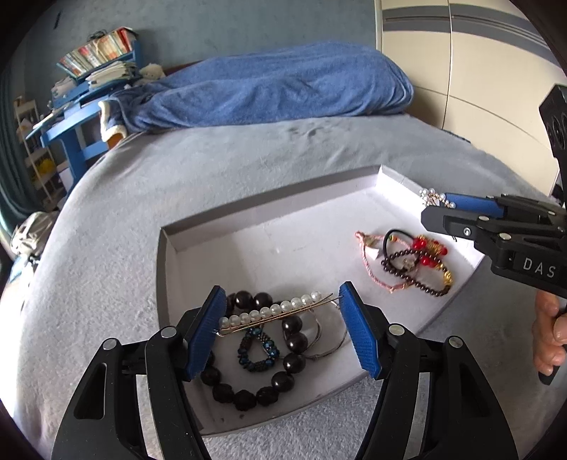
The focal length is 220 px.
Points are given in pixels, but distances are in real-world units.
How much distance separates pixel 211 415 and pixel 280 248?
16.1 cm

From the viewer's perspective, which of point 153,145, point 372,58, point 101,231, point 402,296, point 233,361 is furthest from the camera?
point 372,58

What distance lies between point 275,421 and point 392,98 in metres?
1.05

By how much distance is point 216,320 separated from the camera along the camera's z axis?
9.6 centimetres

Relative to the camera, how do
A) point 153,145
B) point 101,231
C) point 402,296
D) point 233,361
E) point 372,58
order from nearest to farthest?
1. point 233,361
2. point 402,296
3. point 101,231
4. point 153,145
5. point 372,58

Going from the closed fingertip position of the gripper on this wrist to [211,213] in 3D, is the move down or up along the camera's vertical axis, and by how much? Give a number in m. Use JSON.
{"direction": "up", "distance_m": 0.056}

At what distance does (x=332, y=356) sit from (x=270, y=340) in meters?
0.04

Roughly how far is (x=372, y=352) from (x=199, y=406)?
107 mm

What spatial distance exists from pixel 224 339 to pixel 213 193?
228mm

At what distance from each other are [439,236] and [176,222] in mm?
293

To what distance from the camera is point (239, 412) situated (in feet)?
0.34

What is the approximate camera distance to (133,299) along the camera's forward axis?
0.17m

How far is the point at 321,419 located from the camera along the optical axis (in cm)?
9.9

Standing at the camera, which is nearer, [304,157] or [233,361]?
[233,361]

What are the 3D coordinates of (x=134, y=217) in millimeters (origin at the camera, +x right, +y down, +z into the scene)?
(-226, -25, 274)

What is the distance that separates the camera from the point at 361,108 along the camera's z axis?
2.440 feet

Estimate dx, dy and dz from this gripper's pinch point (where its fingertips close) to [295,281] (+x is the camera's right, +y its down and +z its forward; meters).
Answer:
(0.010, 0.006, 0.054)

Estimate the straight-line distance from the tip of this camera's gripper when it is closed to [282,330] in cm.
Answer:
4.0

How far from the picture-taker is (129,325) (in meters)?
0.15

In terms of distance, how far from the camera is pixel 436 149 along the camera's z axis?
482 mm

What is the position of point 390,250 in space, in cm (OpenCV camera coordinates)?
(10.8, 1.6, 20.2)

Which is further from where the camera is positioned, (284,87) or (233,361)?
(284,87)

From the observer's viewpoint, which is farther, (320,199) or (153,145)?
(153,145)

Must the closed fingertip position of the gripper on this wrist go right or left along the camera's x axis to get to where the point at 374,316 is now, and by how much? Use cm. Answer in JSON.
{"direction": "right", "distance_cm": 3.9}

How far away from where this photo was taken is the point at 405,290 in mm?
167

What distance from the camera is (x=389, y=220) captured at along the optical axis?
23.8 cm

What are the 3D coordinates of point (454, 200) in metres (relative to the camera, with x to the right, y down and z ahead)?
(0.140, -0.028, 0.137)
